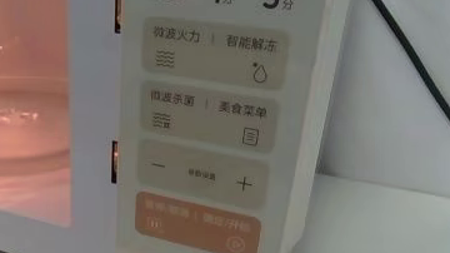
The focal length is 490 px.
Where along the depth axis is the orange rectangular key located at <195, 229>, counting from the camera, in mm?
around 226 mm

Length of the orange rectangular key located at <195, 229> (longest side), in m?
around 0.058 m

